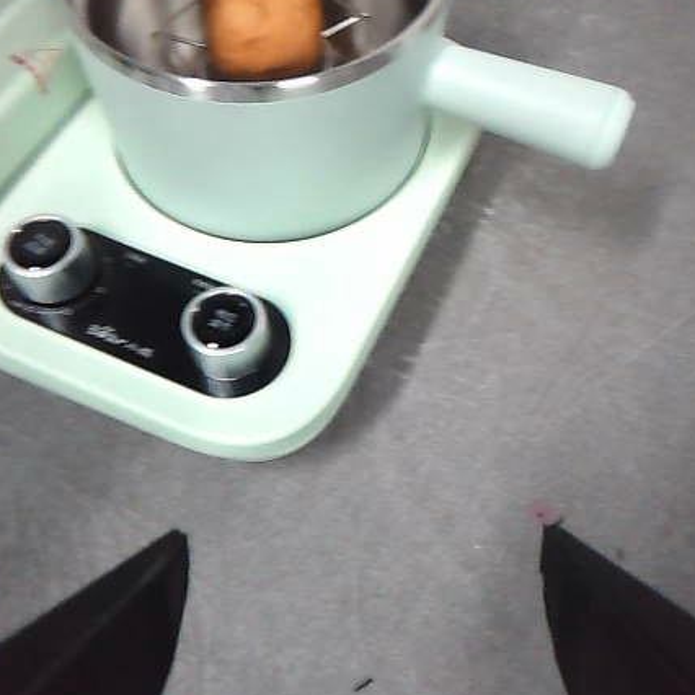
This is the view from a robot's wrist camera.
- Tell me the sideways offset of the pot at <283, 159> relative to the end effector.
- 0.032m left
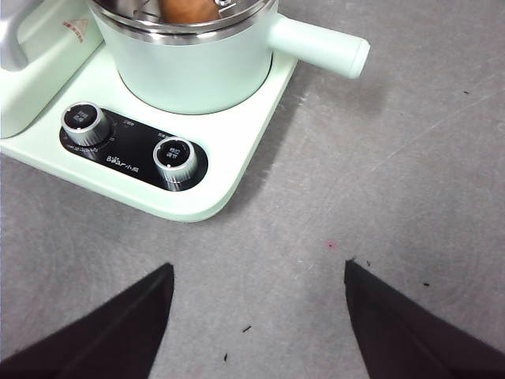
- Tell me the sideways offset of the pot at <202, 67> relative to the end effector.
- 0.044m left
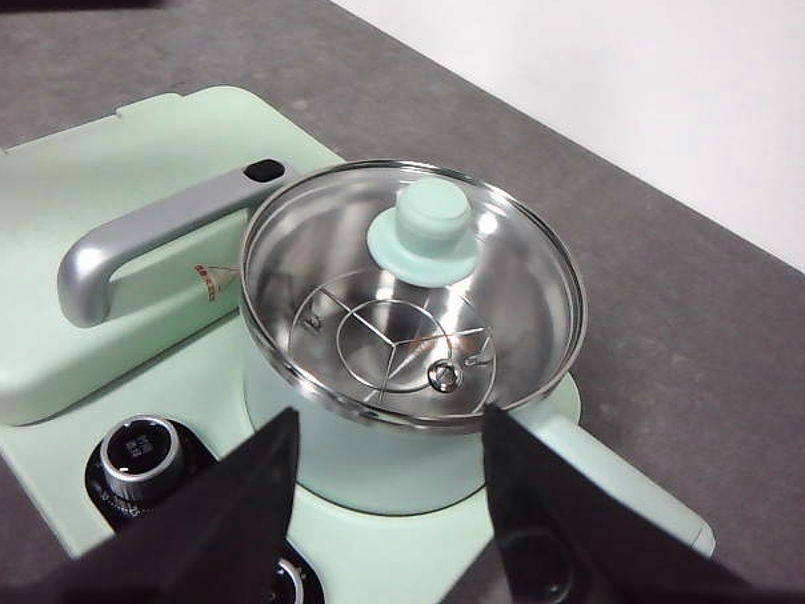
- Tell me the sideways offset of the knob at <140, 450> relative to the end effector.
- 0.111m left
